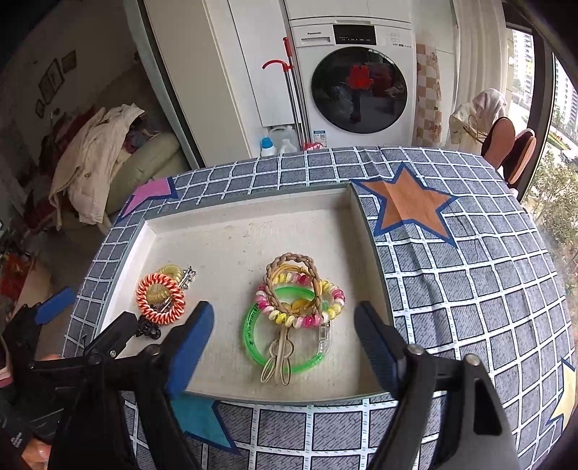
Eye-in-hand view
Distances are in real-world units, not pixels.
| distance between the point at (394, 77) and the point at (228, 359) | 48.9 inches |
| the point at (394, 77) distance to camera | 29.4 inches |
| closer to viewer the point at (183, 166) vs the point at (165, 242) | the point at (165, 242) |
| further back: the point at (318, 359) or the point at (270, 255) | the point at (270, 255) |
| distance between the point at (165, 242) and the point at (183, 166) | 38.3 inches |
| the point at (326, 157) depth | 13.2 inches |
